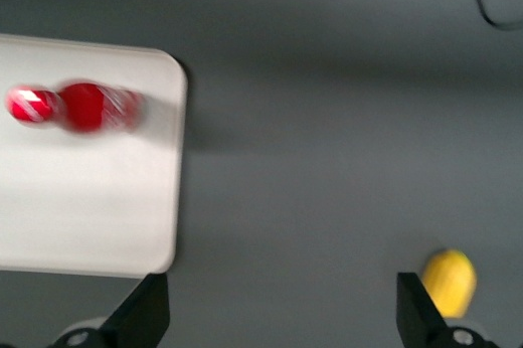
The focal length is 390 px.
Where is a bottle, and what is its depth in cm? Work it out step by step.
Pixel: (86, 107)
Endpoints: (74, 82), (74, 131)
Size in the image = 131 - 82 = 49 px
Physical size ~ 4.2 cm
Depth = focal length * physical size / size in the image = 390 * 4.2 / 49 = 33.4 cm
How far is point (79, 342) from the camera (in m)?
0.10
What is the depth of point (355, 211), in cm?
49.2
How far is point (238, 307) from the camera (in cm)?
48.5
